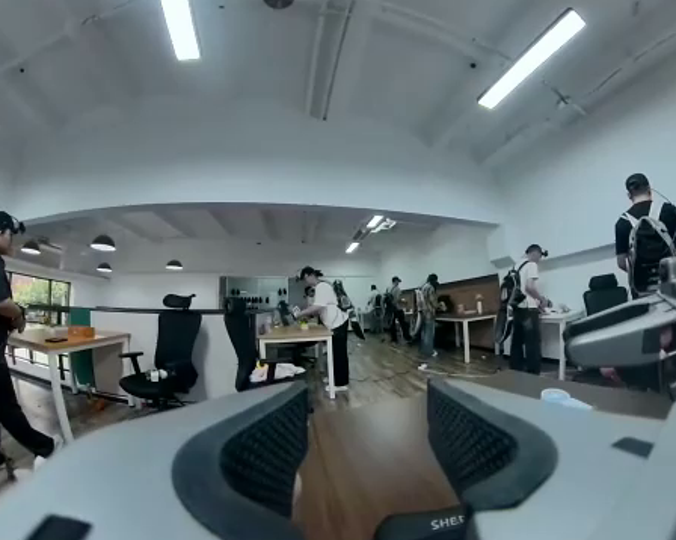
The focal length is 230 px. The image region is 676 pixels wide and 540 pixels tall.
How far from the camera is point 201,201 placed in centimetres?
225.9

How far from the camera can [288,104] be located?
2561 mm

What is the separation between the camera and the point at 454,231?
432.1cm

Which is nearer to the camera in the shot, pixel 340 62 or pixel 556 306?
pixel 340 62

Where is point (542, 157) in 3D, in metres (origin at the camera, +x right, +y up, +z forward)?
(2.811, 1.609, 2.237)

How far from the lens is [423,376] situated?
9.318ft

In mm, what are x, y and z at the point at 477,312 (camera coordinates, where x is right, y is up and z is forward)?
(2501, -790, 3601)

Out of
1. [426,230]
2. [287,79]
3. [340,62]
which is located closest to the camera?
[340,62]

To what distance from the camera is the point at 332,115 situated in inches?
102.26

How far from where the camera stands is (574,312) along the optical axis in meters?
1.786

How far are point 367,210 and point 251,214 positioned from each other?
3.046 m

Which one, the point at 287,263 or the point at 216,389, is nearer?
the point at 216,389

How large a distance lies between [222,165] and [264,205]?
0.703 m

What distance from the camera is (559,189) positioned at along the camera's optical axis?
2060 millimetres

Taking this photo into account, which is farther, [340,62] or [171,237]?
[171,237]

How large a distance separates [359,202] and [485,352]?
3498 millimetres

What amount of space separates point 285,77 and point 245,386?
3.171m

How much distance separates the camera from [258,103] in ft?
8.188

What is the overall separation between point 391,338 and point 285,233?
12.481 feet

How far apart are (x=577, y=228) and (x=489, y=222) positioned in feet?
4.066

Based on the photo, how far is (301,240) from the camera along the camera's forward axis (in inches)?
219.06

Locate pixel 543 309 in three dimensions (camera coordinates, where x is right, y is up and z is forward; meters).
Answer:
(2.461, -0.494, 2.072)

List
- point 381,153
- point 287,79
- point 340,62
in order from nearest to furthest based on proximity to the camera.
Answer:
point 340,62 → point 287,79 → point 381,153
